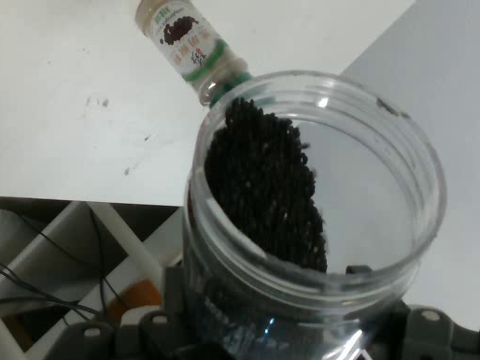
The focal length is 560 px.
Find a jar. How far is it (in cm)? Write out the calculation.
Position in the image: (179, 32)
Endpoints: (169, 61), (211, 26)
Apparent span = √((211 − 169)² + (61 − 26)²) = 55 px
Real span ≈ 3.4 cm
Distance from the camera = focal length × real span ÷ apparent span = 560 × 3.4 ÷ 55 = 34.6 cm
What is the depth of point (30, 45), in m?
0.330
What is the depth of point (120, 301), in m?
1.249
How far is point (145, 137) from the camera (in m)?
0.524
